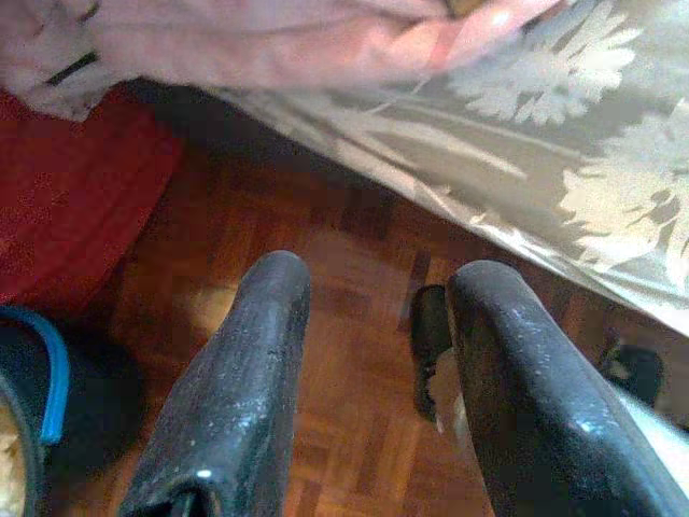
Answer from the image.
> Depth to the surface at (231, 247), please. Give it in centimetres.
66.2 centimetres from the camera.
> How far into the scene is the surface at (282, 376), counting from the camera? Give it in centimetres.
I'd estimate 6.4 centimetres.
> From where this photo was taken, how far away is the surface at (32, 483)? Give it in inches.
14.4 inches or so.
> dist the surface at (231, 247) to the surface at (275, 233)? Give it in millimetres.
That's roughly 70 millimetres.
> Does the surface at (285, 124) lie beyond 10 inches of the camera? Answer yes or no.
yes
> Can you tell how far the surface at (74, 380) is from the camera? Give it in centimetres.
The camera is 44.9 centimetres from the surface at (74, 380).
